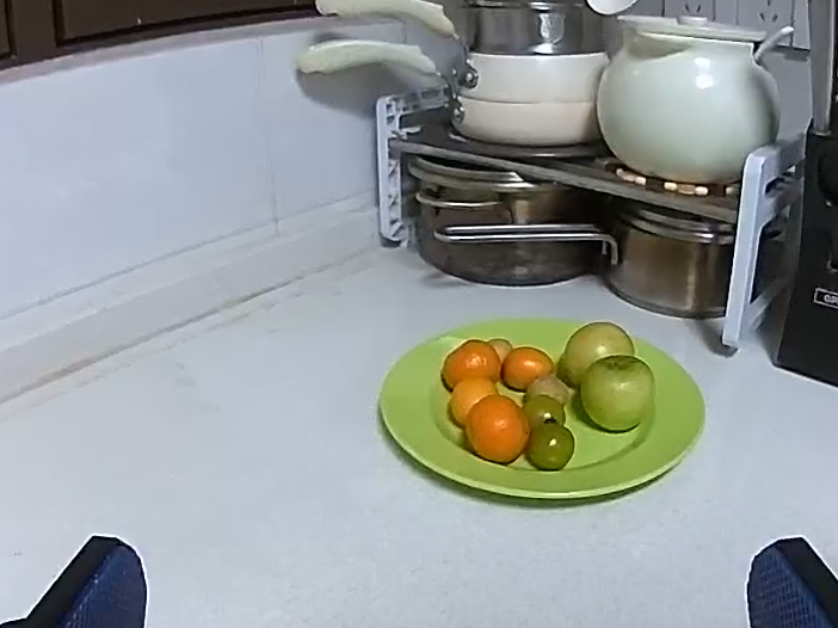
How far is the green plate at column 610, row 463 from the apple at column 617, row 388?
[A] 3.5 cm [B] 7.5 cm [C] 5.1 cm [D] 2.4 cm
C
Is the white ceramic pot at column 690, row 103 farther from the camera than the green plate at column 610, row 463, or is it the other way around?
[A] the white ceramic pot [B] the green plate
A
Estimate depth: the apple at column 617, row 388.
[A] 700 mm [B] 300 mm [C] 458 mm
C
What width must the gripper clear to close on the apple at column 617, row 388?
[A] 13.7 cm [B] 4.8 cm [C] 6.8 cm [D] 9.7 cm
B
